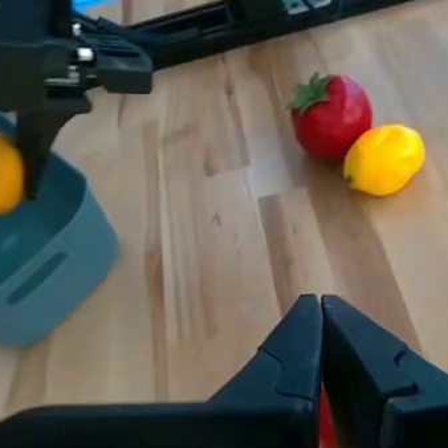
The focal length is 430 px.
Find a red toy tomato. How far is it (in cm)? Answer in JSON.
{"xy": [332, 106], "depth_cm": 33.4}
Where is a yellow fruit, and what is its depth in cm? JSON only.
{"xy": [385, 161], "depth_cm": 32.3}
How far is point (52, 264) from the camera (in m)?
0.292
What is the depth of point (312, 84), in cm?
34.8
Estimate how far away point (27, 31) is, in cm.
16.7
